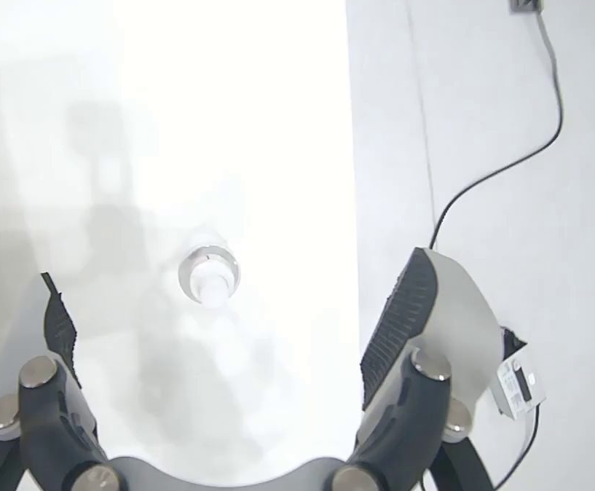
The actual distance between point (x=155, y=245) and point (x=279, y=454) is close to 24.4 cm.
The difference in camera distance, point (x=279, y=454) minus point (x=288, y=20), is 7.1 cm.
The image puts point (x=33, y=393) at a depth of 6.7 cm.
